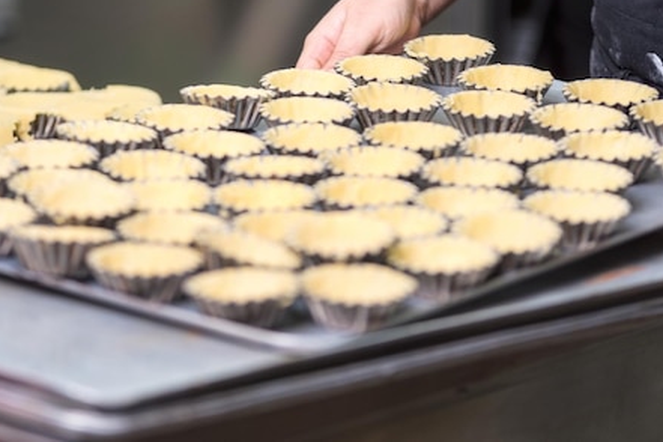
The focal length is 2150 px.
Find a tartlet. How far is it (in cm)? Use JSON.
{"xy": [355, 295], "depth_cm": 143.6}
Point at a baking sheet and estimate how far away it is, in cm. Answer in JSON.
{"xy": [302, 323], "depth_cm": 147.0}
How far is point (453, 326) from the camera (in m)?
1.456
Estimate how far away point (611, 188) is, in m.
1.680
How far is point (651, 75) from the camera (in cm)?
202.1
